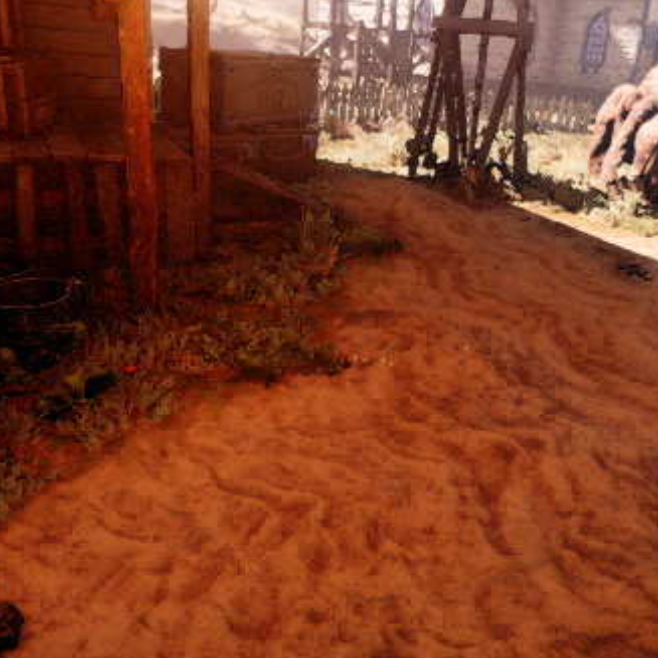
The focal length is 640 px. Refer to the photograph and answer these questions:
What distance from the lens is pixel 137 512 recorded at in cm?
303

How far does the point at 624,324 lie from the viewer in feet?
16.7

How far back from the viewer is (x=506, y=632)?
96.9 inches

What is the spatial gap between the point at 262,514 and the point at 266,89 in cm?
633

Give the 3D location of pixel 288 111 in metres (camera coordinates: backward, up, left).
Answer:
(-8.50, 2.94, 0.51)

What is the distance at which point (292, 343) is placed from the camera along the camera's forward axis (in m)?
4.34

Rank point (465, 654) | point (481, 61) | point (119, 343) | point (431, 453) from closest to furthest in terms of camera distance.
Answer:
point (465, 654) < point (431, 453) < point (119, 343) < point (481, 61)

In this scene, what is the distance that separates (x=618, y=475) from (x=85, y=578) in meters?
2.51

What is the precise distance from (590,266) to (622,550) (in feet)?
13.8

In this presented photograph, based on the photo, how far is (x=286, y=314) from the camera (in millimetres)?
4813

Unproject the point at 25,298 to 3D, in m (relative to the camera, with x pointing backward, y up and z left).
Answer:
(-4.40, 0.22, 1.94)

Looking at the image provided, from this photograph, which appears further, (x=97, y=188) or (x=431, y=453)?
(x=97, y=188)

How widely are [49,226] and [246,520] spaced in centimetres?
355

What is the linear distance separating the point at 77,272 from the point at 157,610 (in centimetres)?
353

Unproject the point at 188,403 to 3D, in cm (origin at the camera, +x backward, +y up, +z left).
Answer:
(-381, -40, 77)

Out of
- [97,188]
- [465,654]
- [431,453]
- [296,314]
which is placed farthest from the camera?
[97,188]

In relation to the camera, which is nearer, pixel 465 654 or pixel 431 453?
pixel 465 654

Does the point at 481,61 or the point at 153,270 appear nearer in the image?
the point at 153,270

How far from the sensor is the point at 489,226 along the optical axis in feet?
24.9

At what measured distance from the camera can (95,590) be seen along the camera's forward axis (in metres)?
2.63

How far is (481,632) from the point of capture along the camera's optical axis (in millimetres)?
2447

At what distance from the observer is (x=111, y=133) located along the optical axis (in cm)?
597

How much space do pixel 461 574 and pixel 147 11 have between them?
6.11m
